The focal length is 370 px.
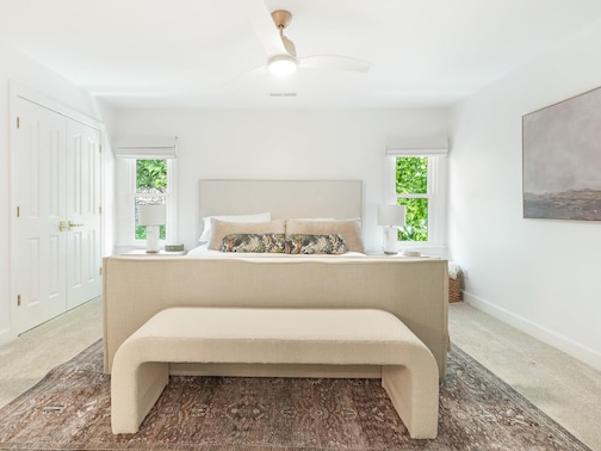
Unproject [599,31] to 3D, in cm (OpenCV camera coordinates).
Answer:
(202, -131, 266)

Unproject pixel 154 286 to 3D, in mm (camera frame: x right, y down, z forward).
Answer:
(-870, 364, 2139)

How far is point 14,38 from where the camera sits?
8.98ft

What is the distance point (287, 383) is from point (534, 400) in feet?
4.45

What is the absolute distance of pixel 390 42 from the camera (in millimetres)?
2964

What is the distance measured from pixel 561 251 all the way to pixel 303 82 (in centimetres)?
274

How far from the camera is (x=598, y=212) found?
2609 millimetres

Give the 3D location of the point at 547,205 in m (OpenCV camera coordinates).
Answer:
(1.96, -0.15, 3.07)

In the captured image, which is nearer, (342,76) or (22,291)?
(22,291)

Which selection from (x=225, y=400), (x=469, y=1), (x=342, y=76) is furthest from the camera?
(x=342, y=76)

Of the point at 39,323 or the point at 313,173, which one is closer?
the point at 39,323

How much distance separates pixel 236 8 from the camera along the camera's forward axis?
2.42 meters

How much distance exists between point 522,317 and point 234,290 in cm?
268

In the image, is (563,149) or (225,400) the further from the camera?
(563,149)

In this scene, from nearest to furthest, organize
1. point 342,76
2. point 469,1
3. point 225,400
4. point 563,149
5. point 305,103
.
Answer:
point 225,400
point 469,1
point 563,149
point 342,76
point 305,103

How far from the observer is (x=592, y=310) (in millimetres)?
2681

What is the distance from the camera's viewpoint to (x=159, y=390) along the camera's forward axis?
196cm

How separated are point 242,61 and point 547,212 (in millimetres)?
2828

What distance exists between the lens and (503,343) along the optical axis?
3.03 meters

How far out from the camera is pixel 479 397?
2079 mm

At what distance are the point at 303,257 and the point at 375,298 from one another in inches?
19.9

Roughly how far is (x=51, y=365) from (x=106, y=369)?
487 mm

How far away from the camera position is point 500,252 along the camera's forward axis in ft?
12.3
